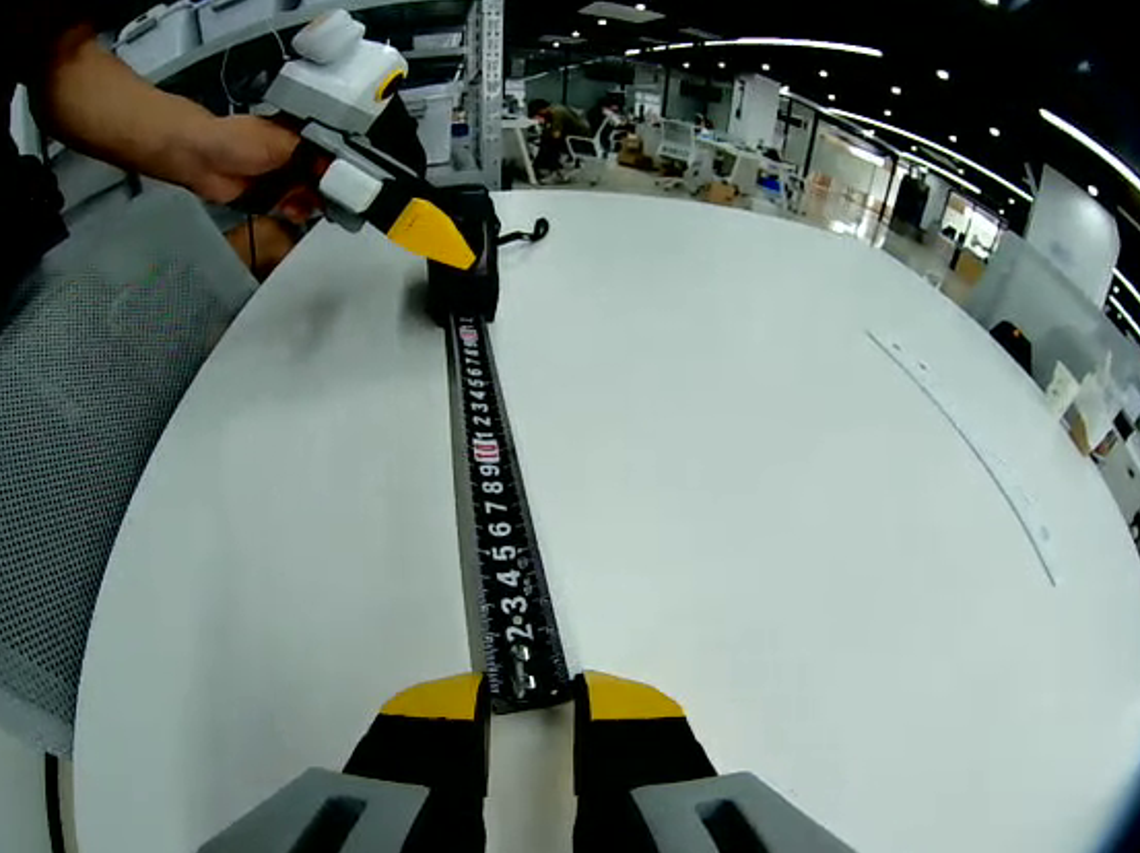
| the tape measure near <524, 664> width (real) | 0.026 meters |
